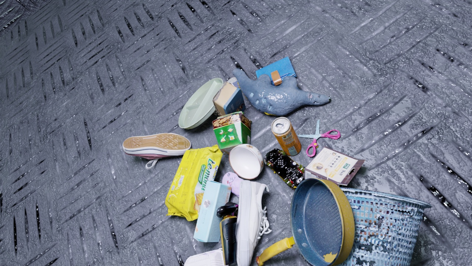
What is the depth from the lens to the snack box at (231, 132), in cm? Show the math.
Edge pixels: (214, 133), (251, 122)
True size across the line of sight ~ 12.8 cm
Size in pixels = sqrt((251 - 214)**2 + (133 - 122)**2) = 39 px
Focal length ~ 340 px
Depth = focal length * true size / size in pixels = 340 * 12.8 / 39 = 111.6 cm
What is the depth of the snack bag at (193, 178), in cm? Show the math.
Edge pixels: (217, 144), (186, 219)
True size across the line of sight ~ 25.7 cm
Size in pixels = sqrt((217 - 186)**2 + (219 - 144)**2) = 81 px
Depth = focal length * true size / size in pixels = 340 * 25.7 / 81 = 107.9 cm
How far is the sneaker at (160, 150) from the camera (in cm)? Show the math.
Edge pixels: (123, 151), (190, 143)
True size across the line of sight ~ 24.5 cm
Size in pixels = sqrt((190 - 123)**2 + (151 - 143)**2) = 67 px
Depth = focal length * true size / size in pixels = 340 * 24.5 / 67 = 124.3 cm
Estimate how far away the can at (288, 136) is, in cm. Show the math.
Edge pixels: (276, 118), (295, 155)
True size across the line of sight ~ 12.3 cm
Size in pixels = sqrt((295 - 276)**2 + (155 - 118)**2) = 42 px
Depth = focal length * true size / size in pixels = 340 * 12.3 / 42 = 99.6 cm
